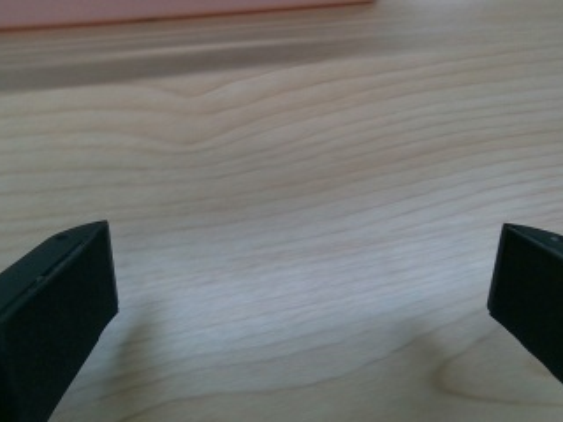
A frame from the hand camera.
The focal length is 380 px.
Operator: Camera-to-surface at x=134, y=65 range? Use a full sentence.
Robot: In camera coordinates, the surface at x=134, y=65 has a depth of 6.3 inches.
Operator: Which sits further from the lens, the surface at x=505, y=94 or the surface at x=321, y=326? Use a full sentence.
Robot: Comparing how far the surface at x=321, y=326 and the surface at x=505, y=94 are from the camera, the farther is the surface at x=505, y=94.
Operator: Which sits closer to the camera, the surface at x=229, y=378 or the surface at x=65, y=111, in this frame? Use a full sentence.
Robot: Looking at the surface at x=229, y=378 and the surface at x=65, y=111, what sits nearer the lens is the surface at x=229, y=378.
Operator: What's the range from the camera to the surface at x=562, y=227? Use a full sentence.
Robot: The distance between the lens and the surface at x=562, y=227 is 5.2 inches.
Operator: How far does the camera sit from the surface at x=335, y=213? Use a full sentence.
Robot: From where the picture was taken, the surface at x=335, y=213 is about 5.0 inches away.
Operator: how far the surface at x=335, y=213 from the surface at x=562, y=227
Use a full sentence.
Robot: In the real scene, the surface at x=335, y=213 and the surface at x=562, y=227 are separated by 3.0 inches, point to point.
